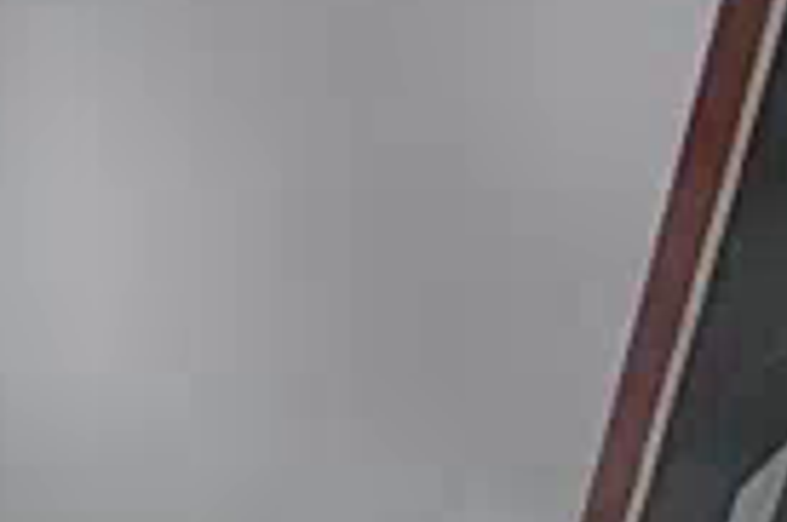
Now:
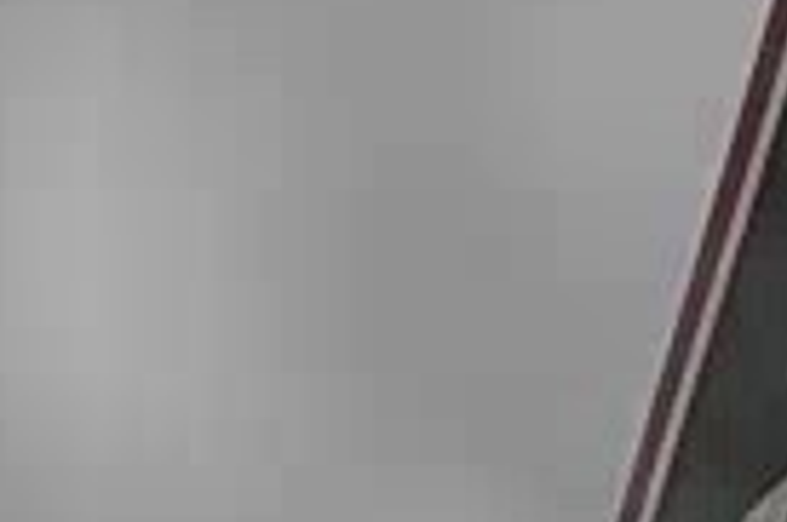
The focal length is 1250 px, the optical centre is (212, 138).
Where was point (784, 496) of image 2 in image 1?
[776, 471]
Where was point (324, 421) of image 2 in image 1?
[294, 337]
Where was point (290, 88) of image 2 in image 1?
out of view
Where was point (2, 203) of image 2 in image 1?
out of view
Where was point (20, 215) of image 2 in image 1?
out of view
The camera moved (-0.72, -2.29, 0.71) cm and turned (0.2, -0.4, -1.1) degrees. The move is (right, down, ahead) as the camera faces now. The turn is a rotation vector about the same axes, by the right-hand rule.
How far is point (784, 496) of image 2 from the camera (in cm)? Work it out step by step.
Same point in image 1: (776, 471)
Lens distortion: small
Corrected for the turn = (776, 471) rotated by (-0.2, 0.4, 1.1) degrees = (781, 488)
Parallax in y = 488 − 496 = -8 px, too small to triangulate
Depth by eye ≈ 454.1 cm
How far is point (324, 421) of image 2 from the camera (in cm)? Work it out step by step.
Same point in image 1: (294, 337)
Lens distortion: small
Corrected for the turn = (294, 337) rotated by (-0.2, 0.4, 1.1) degrees = (299, 343)
Parallax in y = 343 − 421 = -78 px
Pixels from centre = 343 − 138 = 205 px
Depth = (focal length × move down − pixels from centre × move ahead) ÷ parallax = (1250 × (-2.29) − 205 × 0.71) ÷ (-78) = (-2862.5 − 145.55) ÷ (-78) = -3008.05 ÷ (-78) = 38.6 cm
